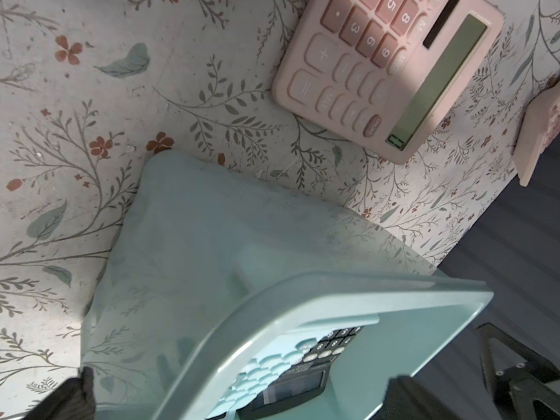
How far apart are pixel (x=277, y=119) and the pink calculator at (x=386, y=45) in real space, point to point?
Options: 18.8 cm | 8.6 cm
8.6 cm

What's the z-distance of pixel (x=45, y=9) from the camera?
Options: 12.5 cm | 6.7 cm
12.5 cm

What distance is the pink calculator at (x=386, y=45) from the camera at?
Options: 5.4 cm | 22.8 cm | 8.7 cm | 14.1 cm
22.8 cm

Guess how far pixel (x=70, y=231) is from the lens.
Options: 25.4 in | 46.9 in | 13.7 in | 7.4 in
7.4 in

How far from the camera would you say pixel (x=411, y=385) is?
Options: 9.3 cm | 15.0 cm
9.3 cm

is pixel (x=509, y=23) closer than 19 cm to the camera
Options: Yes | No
No

